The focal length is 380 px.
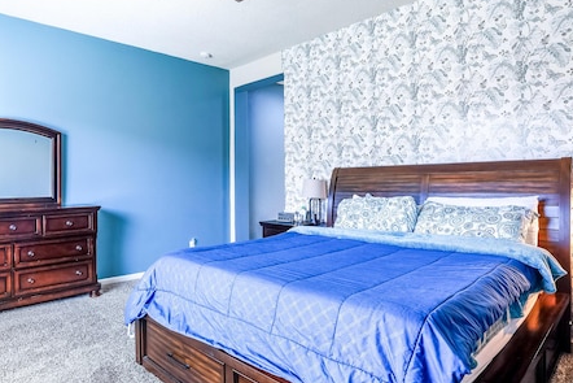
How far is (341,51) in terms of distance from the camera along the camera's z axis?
14.1ft

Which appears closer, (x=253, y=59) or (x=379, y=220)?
(x=379, y=220)

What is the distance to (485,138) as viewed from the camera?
3327 mm

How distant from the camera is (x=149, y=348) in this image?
2373mm

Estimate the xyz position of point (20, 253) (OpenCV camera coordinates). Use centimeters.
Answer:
(-252, 59, 346)

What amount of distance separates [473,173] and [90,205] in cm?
390

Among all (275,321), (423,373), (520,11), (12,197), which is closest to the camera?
(423,373)

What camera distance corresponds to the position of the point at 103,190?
4428mm

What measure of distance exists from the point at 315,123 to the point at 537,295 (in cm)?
287

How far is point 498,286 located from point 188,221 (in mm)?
4245

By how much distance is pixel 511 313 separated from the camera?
1.81 m

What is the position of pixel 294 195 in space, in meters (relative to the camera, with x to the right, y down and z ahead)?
(0.10, 0.05, 4.93)

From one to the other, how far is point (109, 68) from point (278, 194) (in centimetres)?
330

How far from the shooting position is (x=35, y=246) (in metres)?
3.55

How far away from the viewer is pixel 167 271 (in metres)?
2.21

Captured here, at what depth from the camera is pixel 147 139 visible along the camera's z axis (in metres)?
4.81

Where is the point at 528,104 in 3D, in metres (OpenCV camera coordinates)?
(1.90, -0.68, 3.10)

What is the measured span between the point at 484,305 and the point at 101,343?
2.60 m

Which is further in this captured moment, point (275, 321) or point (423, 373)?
point (275, 321)

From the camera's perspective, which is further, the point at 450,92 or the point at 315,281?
the point at 450,92

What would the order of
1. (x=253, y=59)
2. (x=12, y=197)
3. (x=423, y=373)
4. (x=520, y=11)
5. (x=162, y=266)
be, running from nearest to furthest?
(x=423, y=373) < (x=162, y=266) < (x=520, y=11) < (x=12, y=197) < (x=253, y=59)

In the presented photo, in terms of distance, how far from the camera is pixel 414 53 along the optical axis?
3.71 m

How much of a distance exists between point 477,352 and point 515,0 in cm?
293
